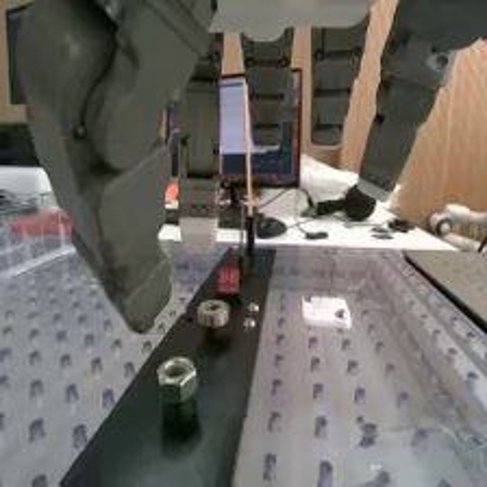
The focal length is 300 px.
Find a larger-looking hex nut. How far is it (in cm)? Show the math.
Position in the image: (179, 377)
Edge pixels: (159, 384), (195, 376)
Apparent span = sqrt((195 - 159)^2 + (384 - 376)^2) = 37 px
True span ≈ 1.8 cm
Distance = focal length * true span / apparent span = 300 * 1.8 / 37 = 14.6 cm
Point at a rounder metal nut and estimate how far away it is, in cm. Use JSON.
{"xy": [214, 314], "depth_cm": 21.0}
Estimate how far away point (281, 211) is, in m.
1.161
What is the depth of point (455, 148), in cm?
239.5
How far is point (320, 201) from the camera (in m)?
1.117
